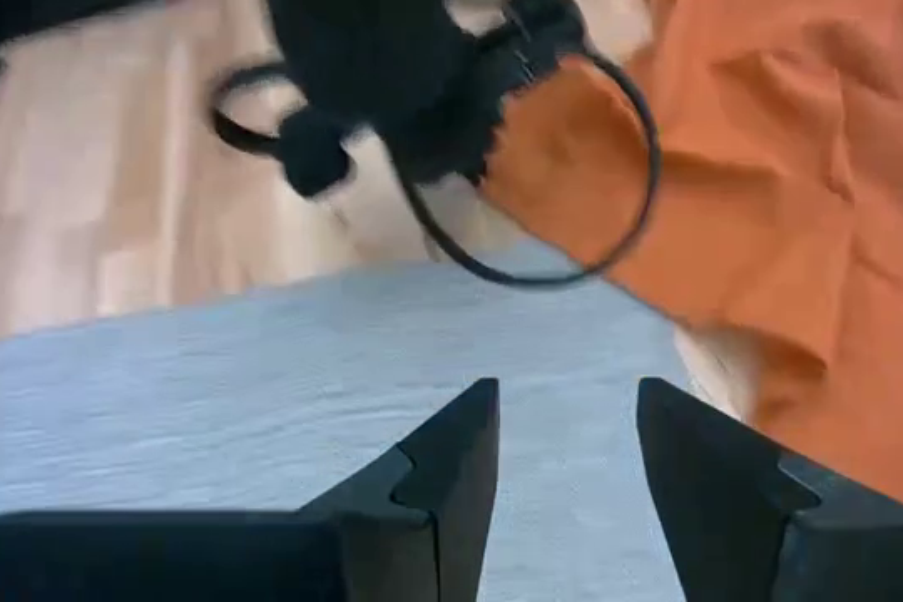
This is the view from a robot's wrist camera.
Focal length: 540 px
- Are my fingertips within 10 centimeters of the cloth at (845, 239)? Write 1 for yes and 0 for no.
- 0
